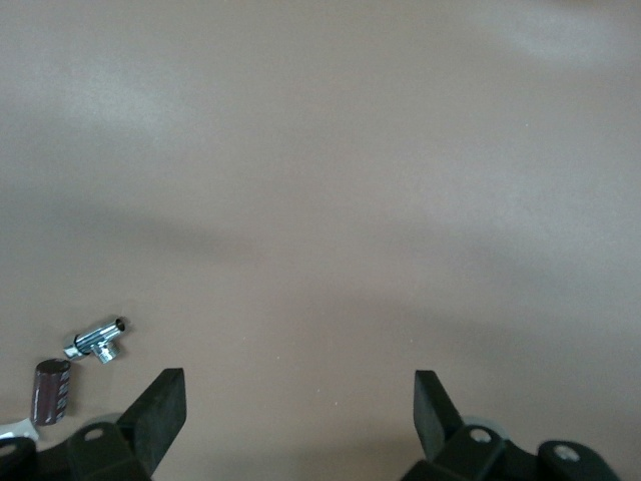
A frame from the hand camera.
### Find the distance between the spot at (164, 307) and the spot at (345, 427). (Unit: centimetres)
Roughly 24.2 centimetres

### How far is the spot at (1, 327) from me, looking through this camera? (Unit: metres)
Roughly 0.402 metres

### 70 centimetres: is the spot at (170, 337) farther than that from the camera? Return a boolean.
False

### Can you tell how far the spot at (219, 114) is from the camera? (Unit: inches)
Roughly 14.7 inches

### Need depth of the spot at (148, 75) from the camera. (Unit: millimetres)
Roughly 365 millimetres

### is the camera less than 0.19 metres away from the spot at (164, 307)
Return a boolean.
False

